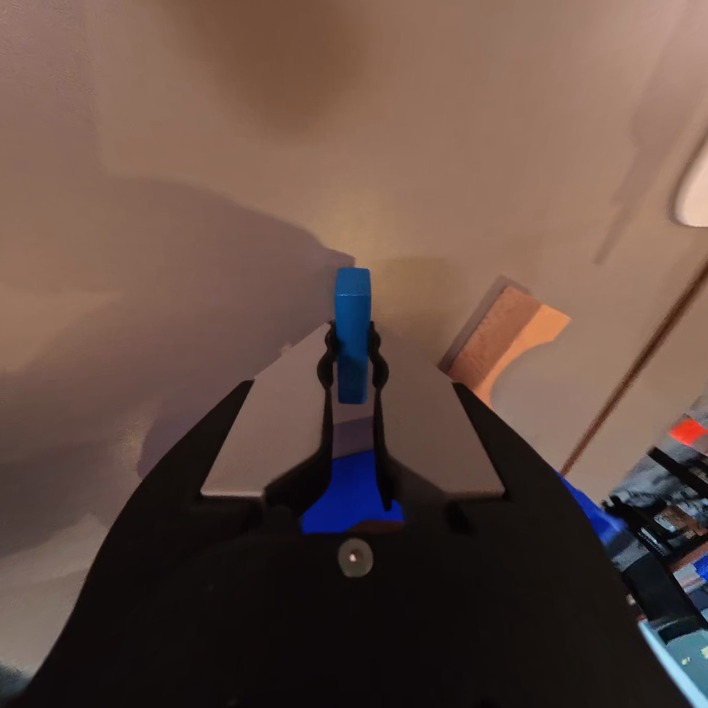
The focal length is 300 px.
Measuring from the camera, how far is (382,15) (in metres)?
0.101

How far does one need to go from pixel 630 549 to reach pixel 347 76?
313.3cm

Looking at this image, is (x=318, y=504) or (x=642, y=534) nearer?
(x=318, y=504)

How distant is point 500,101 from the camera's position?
126mm

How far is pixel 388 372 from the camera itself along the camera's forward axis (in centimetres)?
10.0

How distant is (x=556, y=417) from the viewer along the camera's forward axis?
298mm

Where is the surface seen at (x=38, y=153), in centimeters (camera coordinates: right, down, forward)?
(-10.2, -6.5, 9.6)

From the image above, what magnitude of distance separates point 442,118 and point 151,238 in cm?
12.8

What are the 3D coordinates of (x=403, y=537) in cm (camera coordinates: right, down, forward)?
(0.9, 3.2, 5.2)

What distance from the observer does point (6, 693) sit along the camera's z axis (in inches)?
10.44

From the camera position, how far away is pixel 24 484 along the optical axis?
162mm

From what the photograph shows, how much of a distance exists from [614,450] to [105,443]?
53.7cm

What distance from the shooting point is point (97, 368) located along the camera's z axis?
0.140 metres

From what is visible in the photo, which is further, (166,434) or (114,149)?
(166,434)

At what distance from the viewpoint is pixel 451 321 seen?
18.8cm

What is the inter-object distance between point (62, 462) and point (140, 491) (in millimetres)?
153

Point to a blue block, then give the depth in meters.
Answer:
(351, 337), 0.126 meters

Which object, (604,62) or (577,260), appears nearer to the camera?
(604,62)
